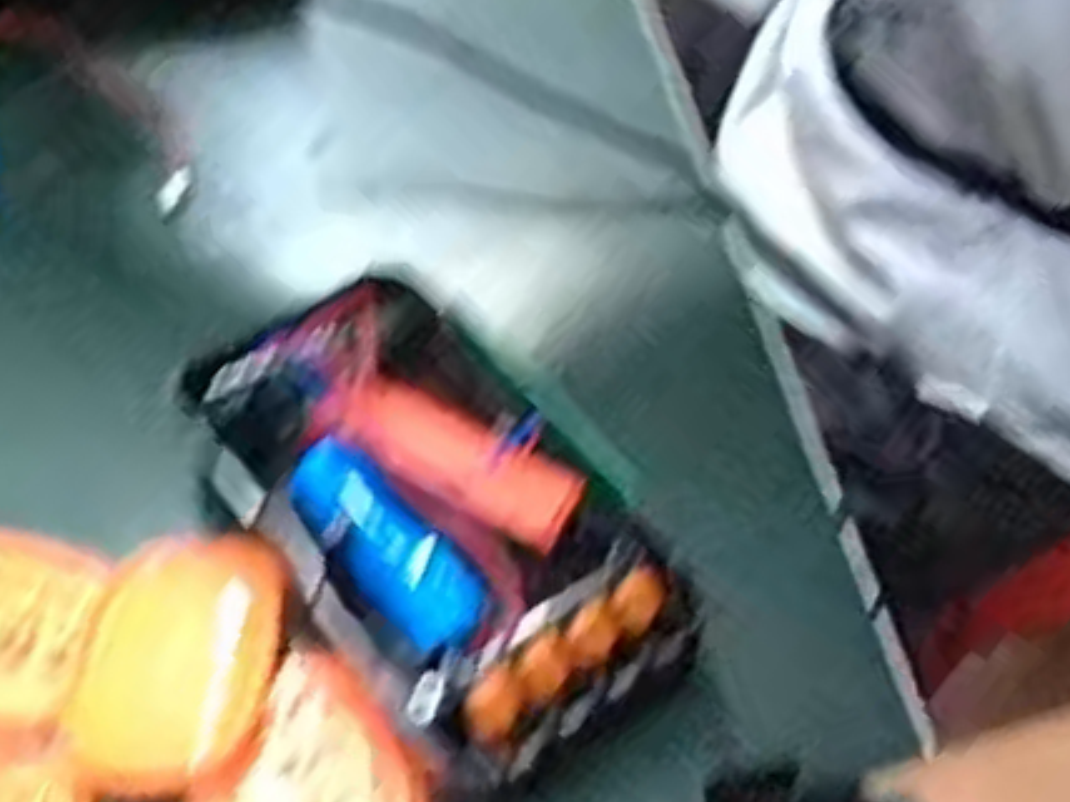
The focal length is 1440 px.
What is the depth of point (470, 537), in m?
0.350
